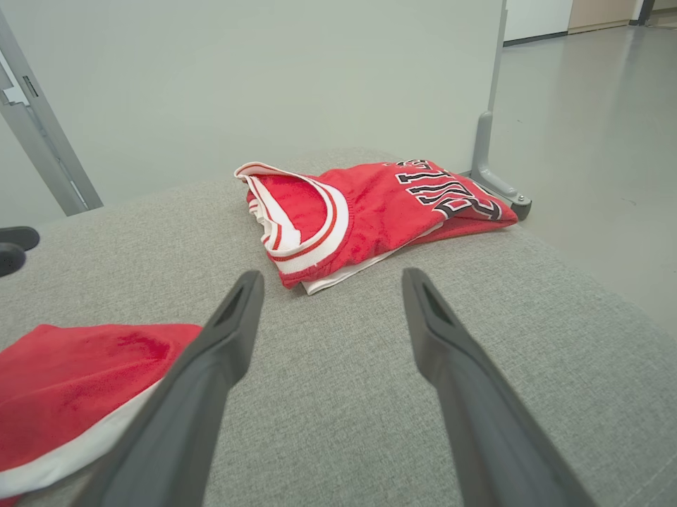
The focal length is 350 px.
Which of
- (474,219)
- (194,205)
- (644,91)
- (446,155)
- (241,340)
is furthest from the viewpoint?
(644,91)

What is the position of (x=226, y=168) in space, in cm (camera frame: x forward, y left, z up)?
(75.2, 24.7, 18.7)

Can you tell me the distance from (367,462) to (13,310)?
290 millimetres

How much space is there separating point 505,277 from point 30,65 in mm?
772

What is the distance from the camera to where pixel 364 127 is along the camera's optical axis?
824 millimetres

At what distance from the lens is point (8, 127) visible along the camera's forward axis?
1.827 feet

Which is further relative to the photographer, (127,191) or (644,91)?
(644,91)

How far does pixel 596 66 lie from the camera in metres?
2.410

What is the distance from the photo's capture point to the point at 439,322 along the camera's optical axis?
0.085 m

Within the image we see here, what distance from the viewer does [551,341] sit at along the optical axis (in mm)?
218

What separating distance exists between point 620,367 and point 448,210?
0.487 feet

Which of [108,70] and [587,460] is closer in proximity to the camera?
[587,460]

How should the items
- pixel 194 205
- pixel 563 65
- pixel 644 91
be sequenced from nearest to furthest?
pixel 194 205, pixel 644 91, pixel 563 65

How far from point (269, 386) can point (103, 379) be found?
89 millimetres

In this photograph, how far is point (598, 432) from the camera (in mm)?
179

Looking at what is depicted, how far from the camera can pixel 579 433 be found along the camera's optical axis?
17.9cm

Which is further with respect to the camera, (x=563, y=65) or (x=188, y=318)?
(x=563, y=65)

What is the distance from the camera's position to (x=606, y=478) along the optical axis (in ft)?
0.541

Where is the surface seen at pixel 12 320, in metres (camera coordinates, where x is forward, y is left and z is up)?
(0.245, 0.250, -0.051)

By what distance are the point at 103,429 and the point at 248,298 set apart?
0.145 metres

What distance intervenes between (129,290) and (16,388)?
0.332ft

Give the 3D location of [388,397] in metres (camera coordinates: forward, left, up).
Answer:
(0.192, -0.027, -0.079)

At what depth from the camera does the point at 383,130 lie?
0.846m
